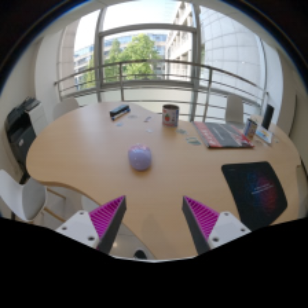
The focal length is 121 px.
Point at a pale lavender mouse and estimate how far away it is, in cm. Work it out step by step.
Location: (140, 157)
Endpoints: (128, 158), (151, 158)
Apparent size = 151 - 128 = 23 px
Actual size ≈ 6.3 cm
Depth = focal length * actual size / apparent size = 121 * 6.3 / 23 = 33.1 cm
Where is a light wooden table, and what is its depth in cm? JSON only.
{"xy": [96, 158], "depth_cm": 35.2}
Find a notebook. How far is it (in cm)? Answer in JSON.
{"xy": [217, 134], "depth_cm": 47.0}
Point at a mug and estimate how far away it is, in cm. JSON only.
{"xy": [171, 114], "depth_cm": 47.0}
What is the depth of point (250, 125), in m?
0.44
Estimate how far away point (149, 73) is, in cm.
145.4
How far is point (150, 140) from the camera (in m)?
0.43
